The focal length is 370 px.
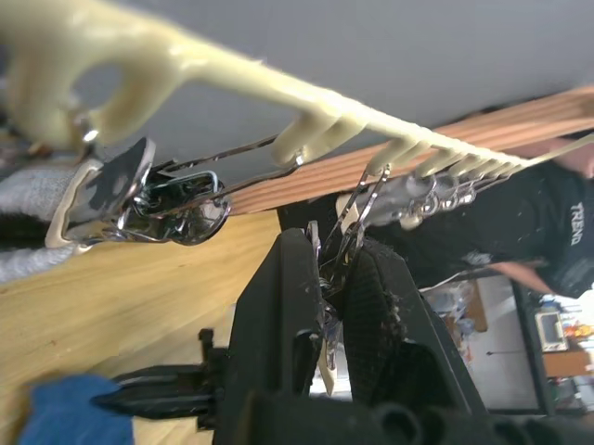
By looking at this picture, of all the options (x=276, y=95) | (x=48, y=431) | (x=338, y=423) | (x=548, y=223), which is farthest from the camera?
(x=548, y=223)

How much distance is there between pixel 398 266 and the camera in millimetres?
78

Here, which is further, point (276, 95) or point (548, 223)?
point (548, 223)

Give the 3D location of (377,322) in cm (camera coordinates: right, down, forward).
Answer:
(1.5, 1.9, 6.9)

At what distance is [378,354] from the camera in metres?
0.07

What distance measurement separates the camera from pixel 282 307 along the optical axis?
65mm

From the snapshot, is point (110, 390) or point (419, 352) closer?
point (419, 352)

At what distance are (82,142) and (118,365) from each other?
0.866 feet

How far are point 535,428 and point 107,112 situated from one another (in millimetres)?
89

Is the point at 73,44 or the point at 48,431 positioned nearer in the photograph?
the point at 73,44

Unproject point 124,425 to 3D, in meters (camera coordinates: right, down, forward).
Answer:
(-0.131, 0.154, 0.275)

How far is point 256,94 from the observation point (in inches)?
2.72

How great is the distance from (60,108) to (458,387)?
0.08m

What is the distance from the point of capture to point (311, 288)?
0.230ft

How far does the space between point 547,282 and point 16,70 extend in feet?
3.52

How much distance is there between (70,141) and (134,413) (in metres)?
0.24

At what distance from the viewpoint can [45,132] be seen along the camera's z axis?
68 mm

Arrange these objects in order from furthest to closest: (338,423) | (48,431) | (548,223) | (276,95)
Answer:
1. (548,223)
2. (48,431)
3. (276,95)
4. (338,423)

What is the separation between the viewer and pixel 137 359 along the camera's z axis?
12.02 inches

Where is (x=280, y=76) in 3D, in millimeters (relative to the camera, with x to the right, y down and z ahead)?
(-3, -28, 70)

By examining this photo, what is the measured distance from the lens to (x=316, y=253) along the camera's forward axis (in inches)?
3.26

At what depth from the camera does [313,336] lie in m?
0.06
